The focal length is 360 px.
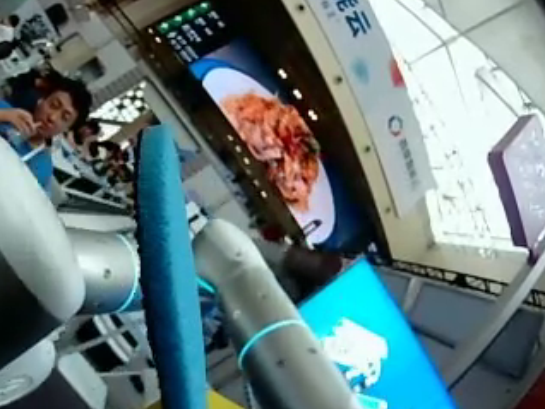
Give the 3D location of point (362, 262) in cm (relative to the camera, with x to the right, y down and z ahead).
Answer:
(38.7, 23.6, 149.9)

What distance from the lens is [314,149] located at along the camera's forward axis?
6245 mm

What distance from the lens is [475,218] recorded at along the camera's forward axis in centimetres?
551.7

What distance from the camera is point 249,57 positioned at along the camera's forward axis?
626.4 centimetres

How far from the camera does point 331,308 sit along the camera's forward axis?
1437 millimetres

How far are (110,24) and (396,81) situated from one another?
5.51 meters

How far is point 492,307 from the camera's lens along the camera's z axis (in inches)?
74.90

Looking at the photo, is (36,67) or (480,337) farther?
(36,67)

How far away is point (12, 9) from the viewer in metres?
4.31

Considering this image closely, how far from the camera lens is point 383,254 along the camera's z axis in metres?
6.42

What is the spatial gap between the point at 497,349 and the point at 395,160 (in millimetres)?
4327

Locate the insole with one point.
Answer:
[167,296]

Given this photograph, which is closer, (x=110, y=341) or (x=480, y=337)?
(x=480, y=337)

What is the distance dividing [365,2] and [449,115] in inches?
95.75

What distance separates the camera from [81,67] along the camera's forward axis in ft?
19.66

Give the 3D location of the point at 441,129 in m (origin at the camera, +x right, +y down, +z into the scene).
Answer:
(2.936, -1.345, 5.692)

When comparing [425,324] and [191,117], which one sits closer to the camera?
[425,324]

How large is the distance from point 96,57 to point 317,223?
520.6 cm
